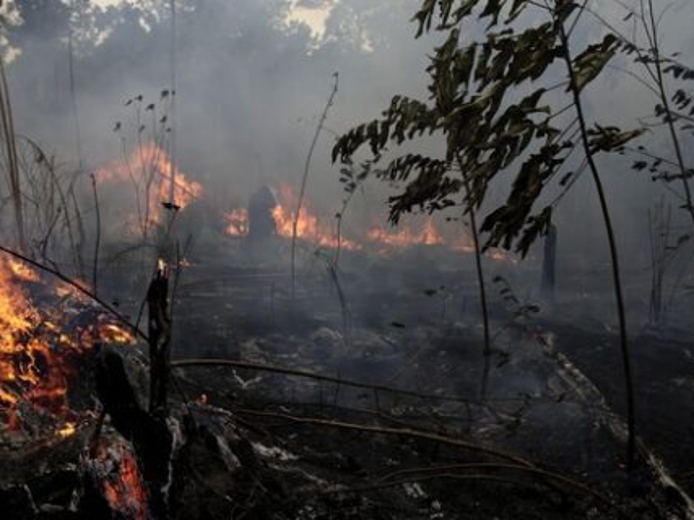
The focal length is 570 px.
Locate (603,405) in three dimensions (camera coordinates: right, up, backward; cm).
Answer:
(215, -123, -509)

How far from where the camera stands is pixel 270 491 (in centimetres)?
308

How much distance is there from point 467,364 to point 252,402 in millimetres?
3378

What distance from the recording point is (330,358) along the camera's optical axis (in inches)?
310

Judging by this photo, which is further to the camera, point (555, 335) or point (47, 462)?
point (555, 335)

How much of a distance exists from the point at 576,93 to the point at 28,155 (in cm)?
2124

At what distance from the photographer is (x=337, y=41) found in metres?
25.6

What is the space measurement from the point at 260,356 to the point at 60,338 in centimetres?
317

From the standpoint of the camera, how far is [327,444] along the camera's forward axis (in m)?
4.78

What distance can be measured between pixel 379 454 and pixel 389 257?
42.8 feet

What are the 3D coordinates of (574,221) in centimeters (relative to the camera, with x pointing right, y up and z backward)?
(784, 133, -2081)

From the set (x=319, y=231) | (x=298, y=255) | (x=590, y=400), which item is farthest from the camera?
(x=319, y=231)

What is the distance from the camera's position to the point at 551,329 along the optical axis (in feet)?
32.2

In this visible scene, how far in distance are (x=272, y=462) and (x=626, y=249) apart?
17921 mm

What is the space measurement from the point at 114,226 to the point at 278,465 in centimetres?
1753

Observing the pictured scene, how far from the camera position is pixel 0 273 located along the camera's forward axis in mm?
5835

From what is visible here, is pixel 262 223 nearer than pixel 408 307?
No

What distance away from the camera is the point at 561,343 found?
8978 mm

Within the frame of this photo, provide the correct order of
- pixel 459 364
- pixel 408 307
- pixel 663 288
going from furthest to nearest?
pixel 663 288 > pixel 408 307 > pixel 459 364

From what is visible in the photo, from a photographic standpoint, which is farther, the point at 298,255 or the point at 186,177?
the point at 186,177

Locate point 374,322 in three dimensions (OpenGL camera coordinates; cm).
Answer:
(45, -107, -986)

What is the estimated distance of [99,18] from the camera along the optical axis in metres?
24.1

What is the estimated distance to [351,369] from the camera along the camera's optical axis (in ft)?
24.5
